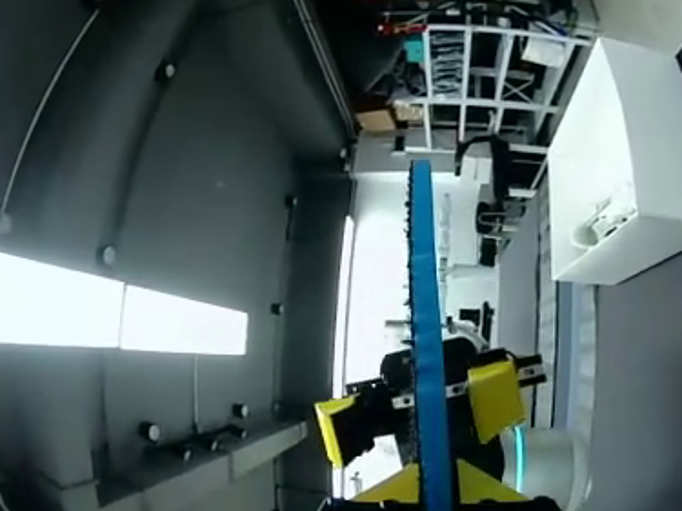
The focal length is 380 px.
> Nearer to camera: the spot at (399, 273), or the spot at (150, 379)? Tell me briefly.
The spot at (150, 379), by the look of it.
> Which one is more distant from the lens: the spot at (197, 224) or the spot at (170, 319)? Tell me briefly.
Probably the spot at (197, 224).
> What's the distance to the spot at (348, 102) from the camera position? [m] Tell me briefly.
Estimated at 4.92 metres.
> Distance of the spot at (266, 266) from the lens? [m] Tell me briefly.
Roughly 4.82 metres from the viewpoint.
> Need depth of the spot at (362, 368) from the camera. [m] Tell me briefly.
It's roughly 4.85 metres from the lens.
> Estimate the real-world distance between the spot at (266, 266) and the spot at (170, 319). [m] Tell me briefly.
Straight line: 2.97 metres.
